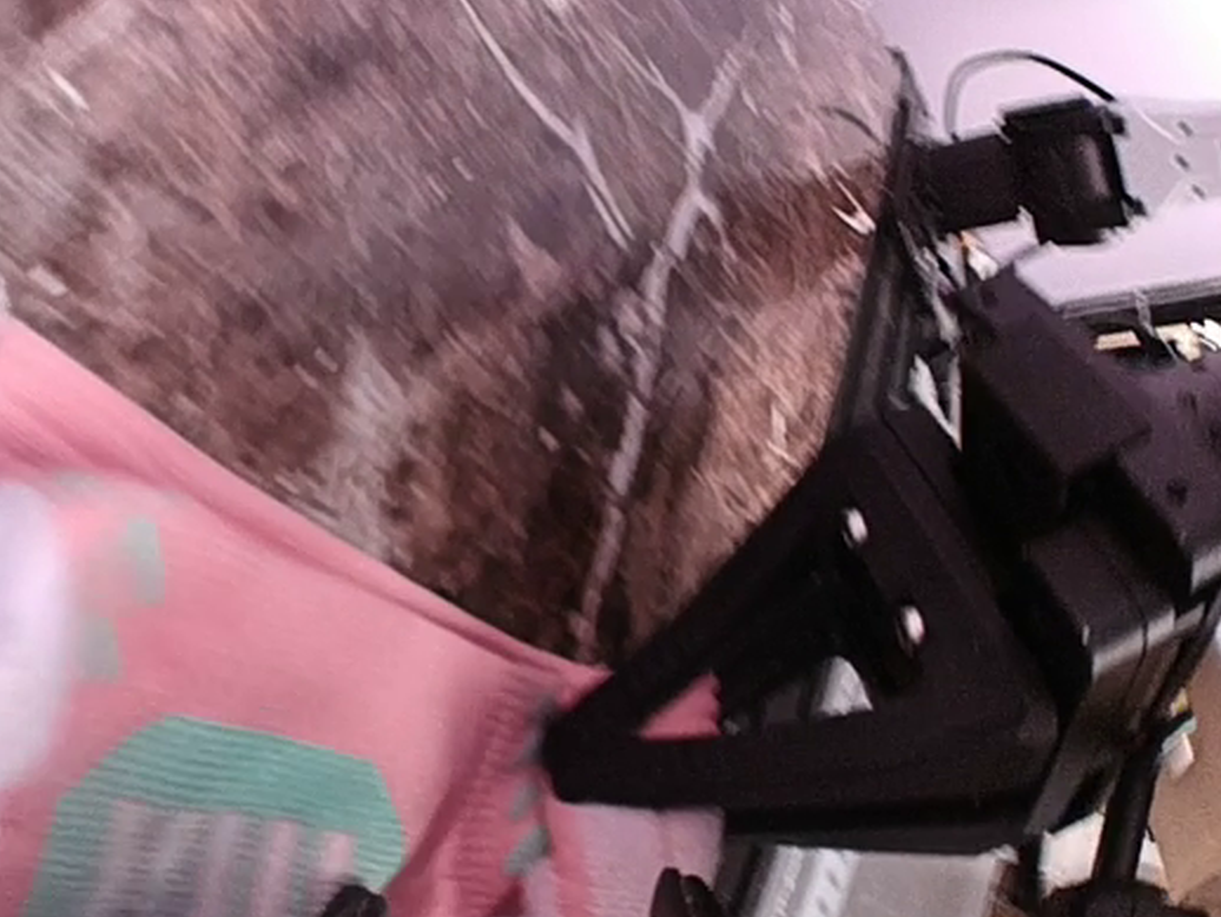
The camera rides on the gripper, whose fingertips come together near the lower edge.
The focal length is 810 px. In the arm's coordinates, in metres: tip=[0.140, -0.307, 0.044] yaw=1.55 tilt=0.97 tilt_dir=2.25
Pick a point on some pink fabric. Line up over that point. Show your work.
Pink fabric: at (269, 628)
Where the gripper would land: (364, 859)
Offset right in the image: about -0.016 m
Offset up in the image: about 0.035 m
Image right, in the arm's axes = (cos(yaw), sin(yaw)) = (cos(1.55), sin(1.55)) = (0.021, 1.000)
Image up, in the arm's axes = (-sin(yaw), cos(yaw)) = (-1.000, 0.021)
Move = offset right * image right + offset up * image up = -0.016 * (0.021, 1.000) + 0.035 * (-1.000, 0.021) = (-0.035, -0.015) m
New position = tip + move = (0.140, -0.307) + (-0.035, -0.015) = (0.105, -0.322) m
Length of the move = sqrt((-0.035)^2 + (-0.015)^2) = 0.038 m
Lined up to begin with (within 0.02 m)? 0.038 >= 0.02, so no
